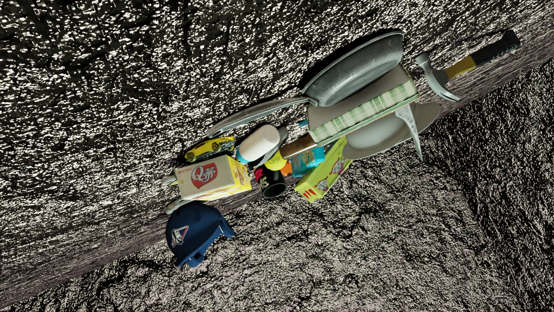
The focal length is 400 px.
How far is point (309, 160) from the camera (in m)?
1.177
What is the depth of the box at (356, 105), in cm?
74.5
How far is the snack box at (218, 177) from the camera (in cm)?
86.5
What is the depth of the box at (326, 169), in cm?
124.3
